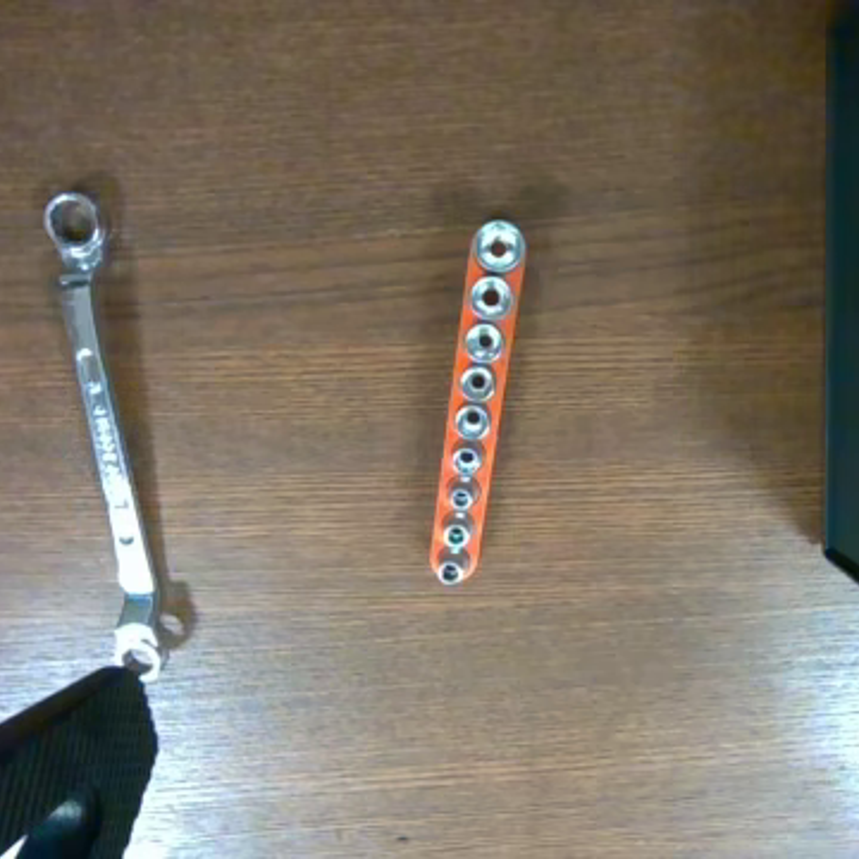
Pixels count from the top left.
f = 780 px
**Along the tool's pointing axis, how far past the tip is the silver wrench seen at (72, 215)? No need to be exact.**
7 in.

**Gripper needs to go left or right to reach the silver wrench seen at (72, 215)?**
Left.

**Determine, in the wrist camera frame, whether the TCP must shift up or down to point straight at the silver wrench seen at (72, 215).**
Up.

